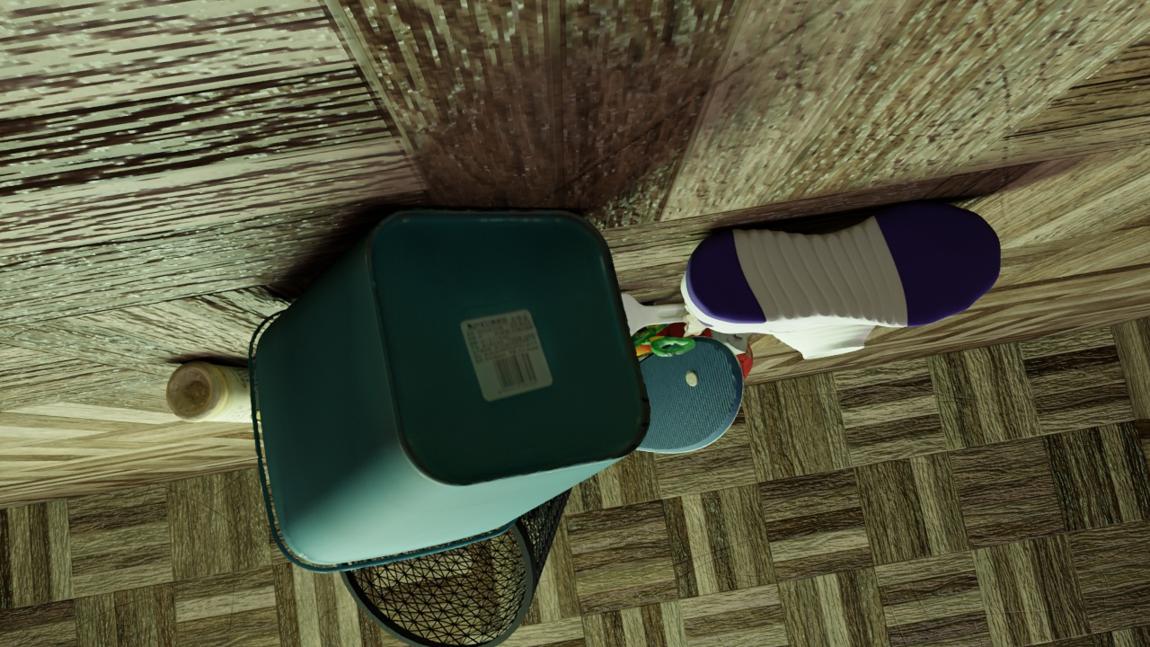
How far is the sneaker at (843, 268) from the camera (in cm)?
64.8
